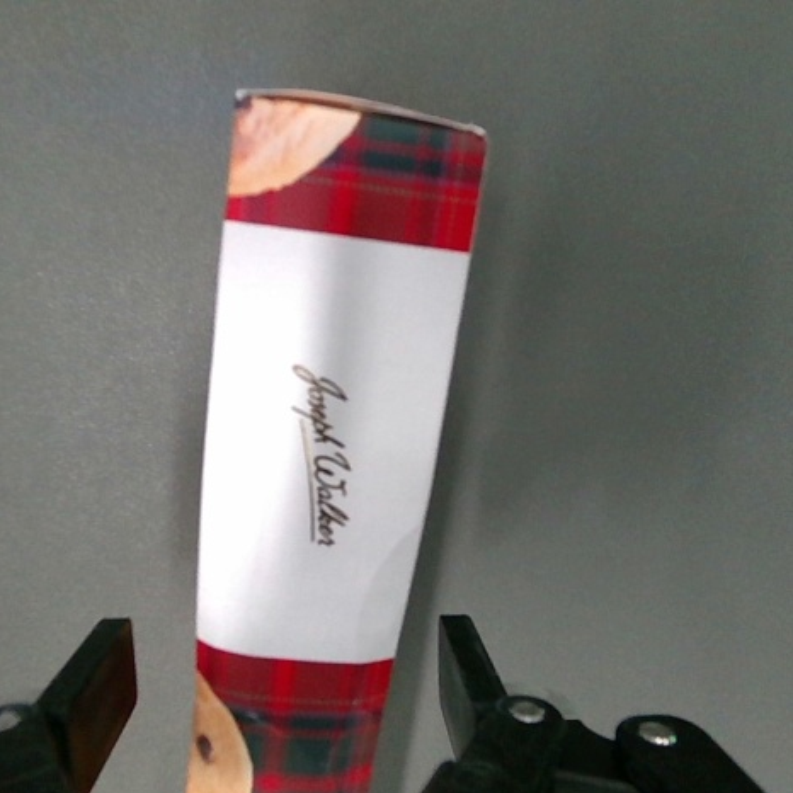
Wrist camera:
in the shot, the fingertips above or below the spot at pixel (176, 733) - Above
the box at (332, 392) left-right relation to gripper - Right
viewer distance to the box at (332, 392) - 11.6 cm
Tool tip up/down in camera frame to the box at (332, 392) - Up
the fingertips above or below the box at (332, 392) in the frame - Below
